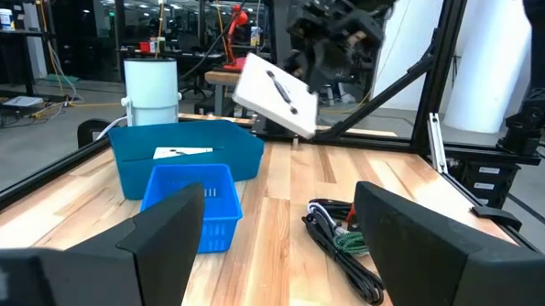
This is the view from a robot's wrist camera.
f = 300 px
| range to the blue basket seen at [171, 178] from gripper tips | 37.3 cm |
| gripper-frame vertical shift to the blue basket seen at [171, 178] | down: 14.9 cm |
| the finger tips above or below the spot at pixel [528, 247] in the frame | above |
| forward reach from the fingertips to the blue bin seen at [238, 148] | 38.6 cm |
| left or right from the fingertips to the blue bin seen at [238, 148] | left |
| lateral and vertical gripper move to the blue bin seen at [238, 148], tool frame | left: 4.1 cm, down: 12.9 cm |
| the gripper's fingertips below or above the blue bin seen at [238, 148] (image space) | below |
